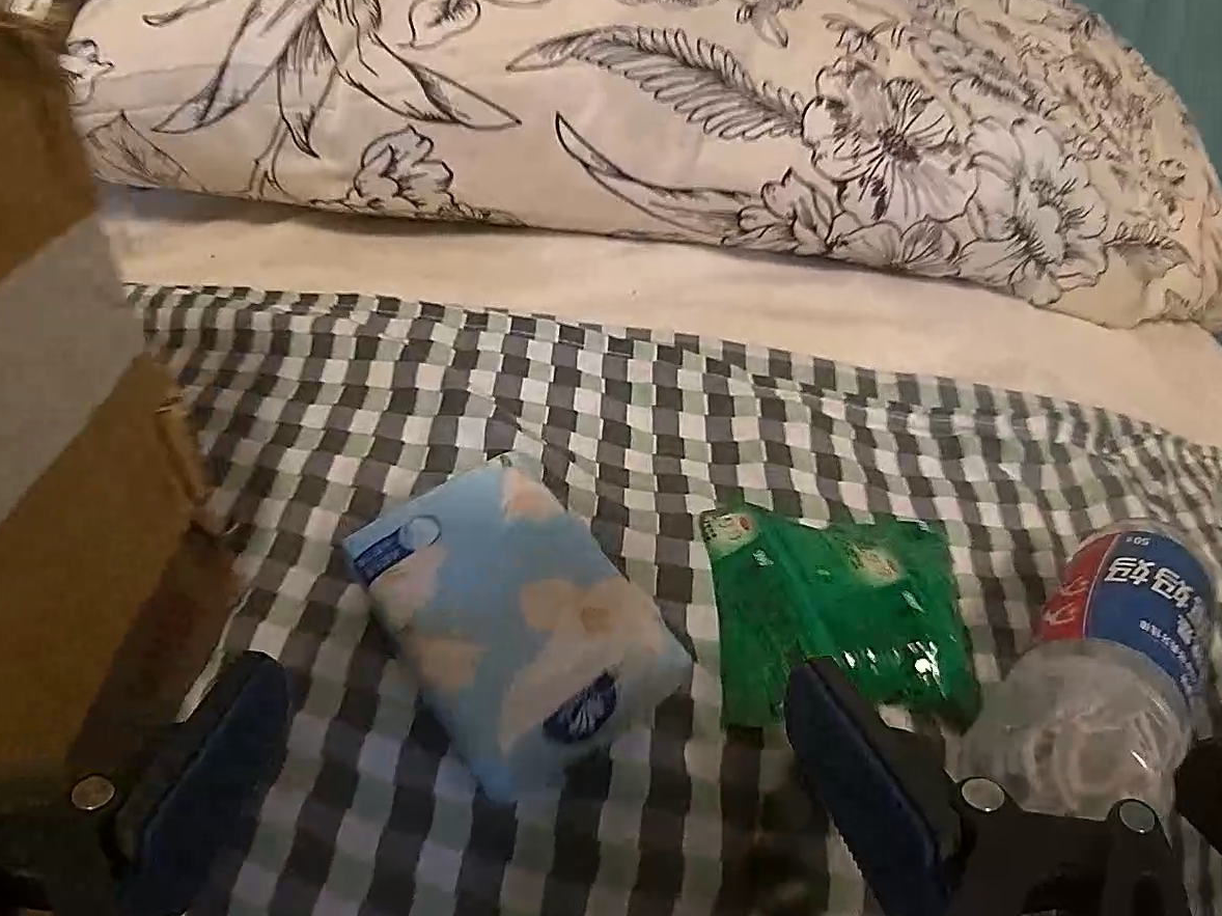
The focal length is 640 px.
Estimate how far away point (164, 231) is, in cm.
32.7
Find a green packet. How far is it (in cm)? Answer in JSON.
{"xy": [834, 602], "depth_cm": 14.6}
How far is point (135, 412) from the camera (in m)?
0.10
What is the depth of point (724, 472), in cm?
19.8
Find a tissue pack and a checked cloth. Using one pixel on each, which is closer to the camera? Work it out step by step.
Tissue pack: pixel (512, 617), depth: about 13.6 cm
Checked cloth: pixel (455, 415), depth: about 20.4 cm
Compare the depths: 13.6 < 20.4
Answer: tissue pack
